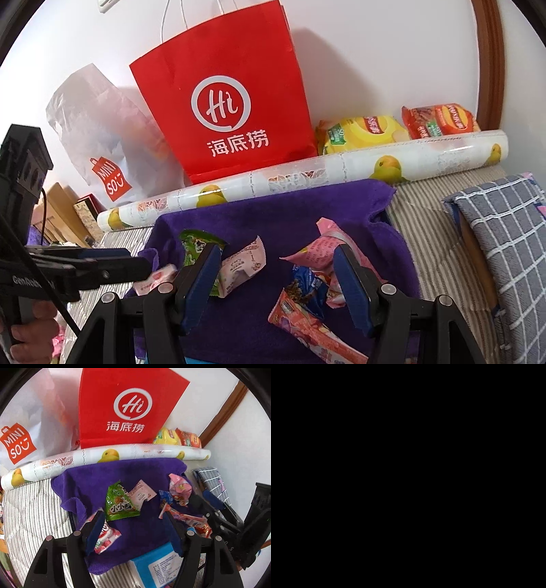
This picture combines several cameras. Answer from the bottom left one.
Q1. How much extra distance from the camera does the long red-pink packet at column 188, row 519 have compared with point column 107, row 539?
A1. Around 3.6 centimeters

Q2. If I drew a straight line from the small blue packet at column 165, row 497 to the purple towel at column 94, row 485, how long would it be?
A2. Around 17.5 centimeters

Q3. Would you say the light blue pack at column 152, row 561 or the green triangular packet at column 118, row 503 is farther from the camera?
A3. The green triangular packet

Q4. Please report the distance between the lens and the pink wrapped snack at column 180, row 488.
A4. Around 22.2 centimeters

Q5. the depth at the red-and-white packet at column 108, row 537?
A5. Around 17.6 centimeters

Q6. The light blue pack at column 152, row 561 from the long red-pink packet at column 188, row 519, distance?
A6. Around 12.8 centimeters

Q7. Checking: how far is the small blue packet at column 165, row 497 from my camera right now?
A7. Around 25.8 centimeters

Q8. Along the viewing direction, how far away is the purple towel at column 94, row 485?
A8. Around 22.5 centimeters

